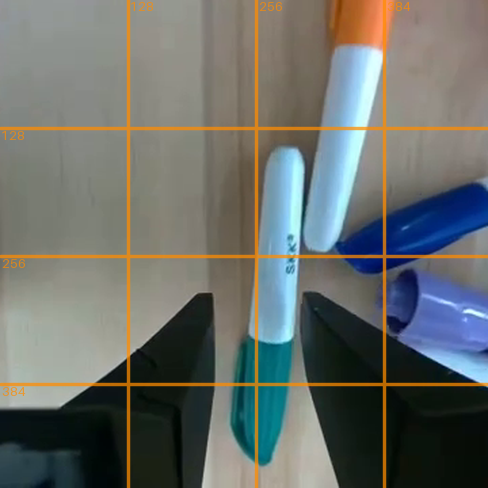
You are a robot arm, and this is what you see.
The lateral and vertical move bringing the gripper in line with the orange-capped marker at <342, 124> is 2cm to the right and 5cm up.
